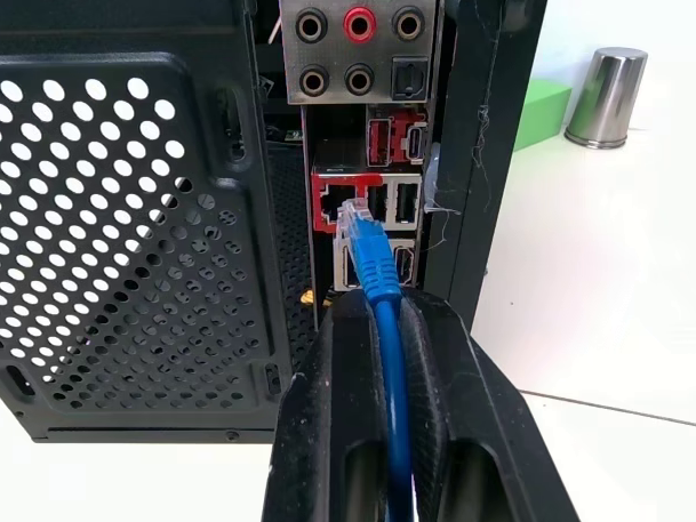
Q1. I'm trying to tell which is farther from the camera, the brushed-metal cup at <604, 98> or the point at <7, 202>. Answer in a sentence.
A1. In this photo, of the brushed-metal cup at <604, 98> and the point at <7, 202>, the more distant one is the brushed-metal cup at <604, 98>.

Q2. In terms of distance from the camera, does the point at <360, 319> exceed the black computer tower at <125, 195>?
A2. No.

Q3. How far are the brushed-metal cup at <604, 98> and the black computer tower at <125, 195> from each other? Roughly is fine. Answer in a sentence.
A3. Going straight from the brushed-metal cup at <604, 98> to the black computer tower at <125, 195> covers 47 cm.

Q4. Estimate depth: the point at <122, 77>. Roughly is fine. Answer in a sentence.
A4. The point at <122, 77> sits 11 cm from the camera.

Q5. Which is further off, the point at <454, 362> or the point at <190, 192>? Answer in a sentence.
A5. Ranking the point at <454, 362> and the point at <190, 192> by depth, the farther comes out as the point at <190, 192>.

